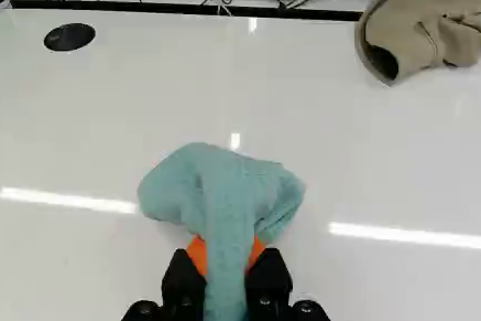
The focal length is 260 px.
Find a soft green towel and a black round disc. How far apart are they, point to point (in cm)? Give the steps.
Soft green towel: pixel (229, 196), depth ≈ 14.5 cm
Black round disc: pixel (70, 36), depth ≈ 46.8 cm
Difference across the image ≈ 40.1 cm
Depth difference = 46.8 - 14.5 = 32.3 cm
Total distance = √(difference across the image² + depth difference²) = √(40.1² + 32.3²) = 51.5 cm
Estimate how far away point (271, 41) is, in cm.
46.1
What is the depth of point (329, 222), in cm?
29.0
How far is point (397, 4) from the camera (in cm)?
47.4
